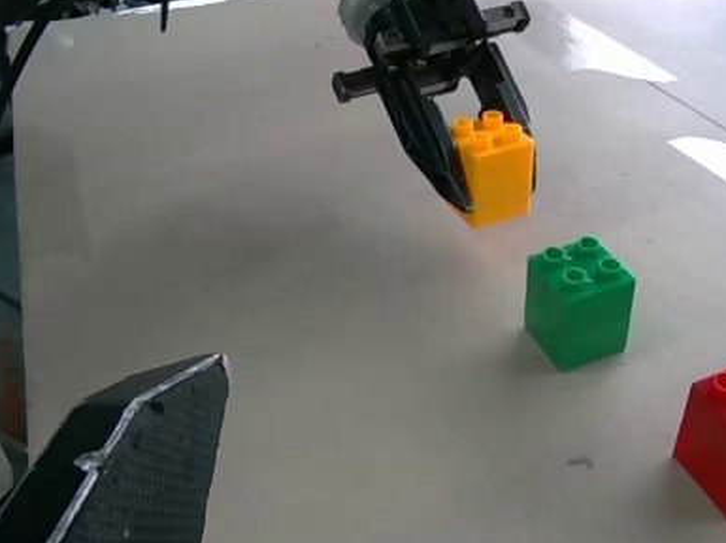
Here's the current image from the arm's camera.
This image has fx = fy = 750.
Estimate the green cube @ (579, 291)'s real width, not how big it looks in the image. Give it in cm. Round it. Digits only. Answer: 4
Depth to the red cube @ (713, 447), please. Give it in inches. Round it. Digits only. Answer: 9
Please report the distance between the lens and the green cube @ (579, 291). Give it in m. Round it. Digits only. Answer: 0.27
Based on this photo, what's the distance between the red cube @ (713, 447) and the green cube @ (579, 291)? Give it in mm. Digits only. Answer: 70
